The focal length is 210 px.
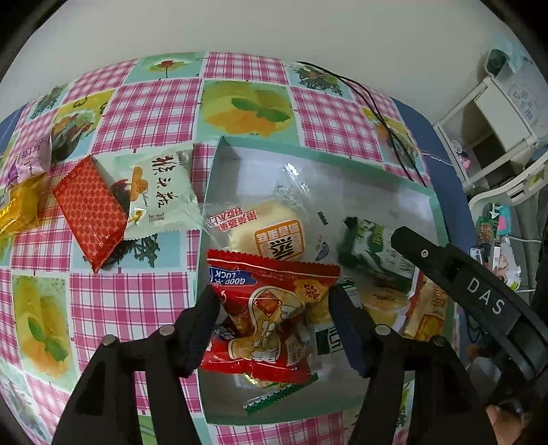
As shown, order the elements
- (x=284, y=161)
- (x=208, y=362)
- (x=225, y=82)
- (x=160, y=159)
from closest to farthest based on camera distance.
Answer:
(x=208, y=362) → (x=160, y=159) → (x=284, y=161) → (x=225, y=82)

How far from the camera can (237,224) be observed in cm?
12.4

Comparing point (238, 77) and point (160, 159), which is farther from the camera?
point (238, 77)

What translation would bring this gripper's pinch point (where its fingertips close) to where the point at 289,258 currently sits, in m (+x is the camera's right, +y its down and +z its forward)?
(0.011, -0.020, 0.003)

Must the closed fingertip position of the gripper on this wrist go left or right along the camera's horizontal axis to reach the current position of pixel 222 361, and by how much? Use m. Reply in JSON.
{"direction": "left", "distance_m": 0.027}

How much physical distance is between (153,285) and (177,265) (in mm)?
27

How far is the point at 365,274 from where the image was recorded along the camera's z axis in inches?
7.11

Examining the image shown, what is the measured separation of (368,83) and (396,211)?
309 mm

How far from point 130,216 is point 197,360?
0.403 feet

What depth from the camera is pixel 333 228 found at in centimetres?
19.7

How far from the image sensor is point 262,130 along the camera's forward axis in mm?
208

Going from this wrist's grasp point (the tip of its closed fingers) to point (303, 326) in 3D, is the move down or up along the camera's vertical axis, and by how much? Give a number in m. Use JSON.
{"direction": "down", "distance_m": 0.021}

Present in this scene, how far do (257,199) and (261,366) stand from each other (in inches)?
5.29

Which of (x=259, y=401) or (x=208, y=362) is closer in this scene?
(x=208, y=362)

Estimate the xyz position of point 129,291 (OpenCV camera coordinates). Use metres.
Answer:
(-0.115, 0.045, 0.136)

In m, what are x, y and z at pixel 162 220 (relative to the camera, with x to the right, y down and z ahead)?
(-0.084, -0.011, 0.145)

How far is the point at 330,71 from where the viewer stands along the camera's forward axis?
0.990 feet

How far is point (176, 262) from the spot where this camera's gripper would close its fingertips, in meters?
0.081

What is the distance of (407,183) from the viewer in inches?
8.77

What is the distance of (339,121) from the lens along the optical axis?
0.247 m

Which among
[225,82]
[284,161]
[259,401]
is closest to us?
[259,401]

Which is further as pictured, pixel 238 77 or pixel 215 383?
pixel 238 77

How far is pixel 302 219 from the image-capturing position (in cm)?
13.2

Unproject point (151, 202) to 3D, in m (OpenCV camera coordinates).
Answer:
(-0.094, -0.026, 0.143)

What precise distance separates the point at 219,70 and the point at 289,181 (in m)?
0.223

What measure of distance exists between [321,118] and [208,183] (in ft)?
0.596

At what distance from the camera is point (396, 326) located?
186 mm
